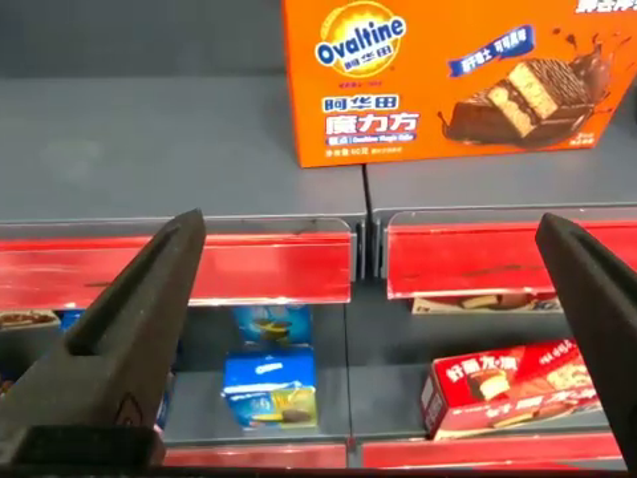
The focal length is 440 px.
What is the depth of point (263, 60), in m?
0.337
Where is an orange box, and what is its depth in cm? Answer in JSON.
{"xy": [465, 80], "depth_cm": 23.5}
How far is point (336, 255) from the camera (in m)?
0.240
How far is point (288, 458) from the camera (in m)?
0.541
